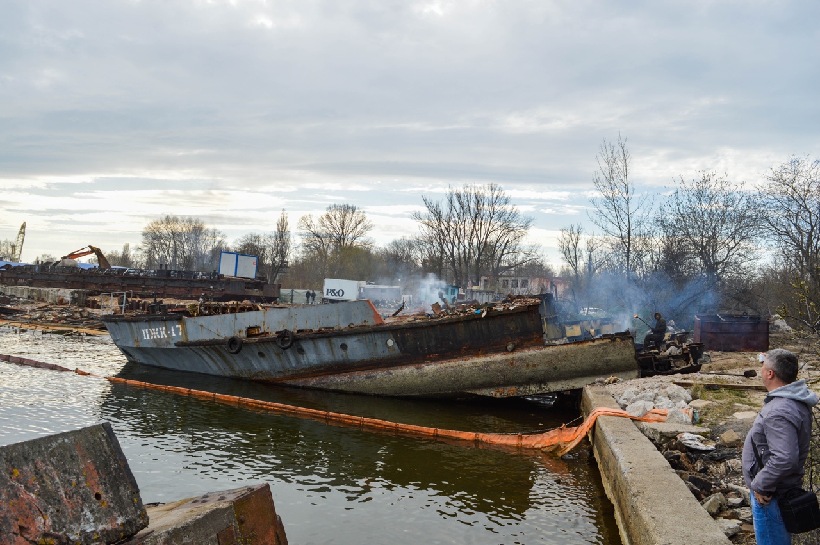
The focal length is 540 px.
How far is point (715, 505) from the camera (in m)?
4.207
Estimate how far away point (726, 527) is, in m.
3.781
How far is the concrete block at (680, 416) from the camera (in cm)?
685.9
